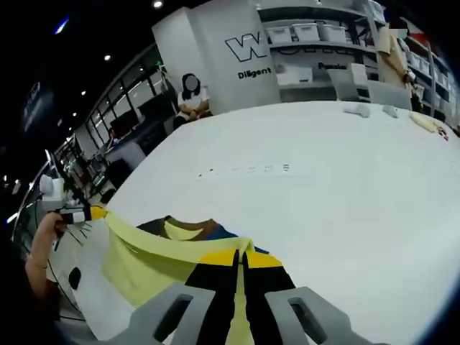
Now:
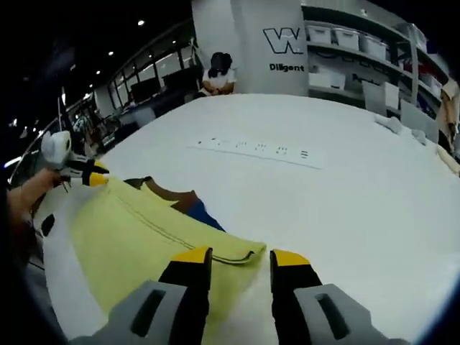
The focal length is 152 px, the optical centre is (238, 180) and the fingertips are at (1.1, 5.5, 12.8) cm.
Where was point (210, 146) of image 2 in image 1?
[210, 177]
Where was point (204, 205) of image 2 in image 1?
[224, 227]
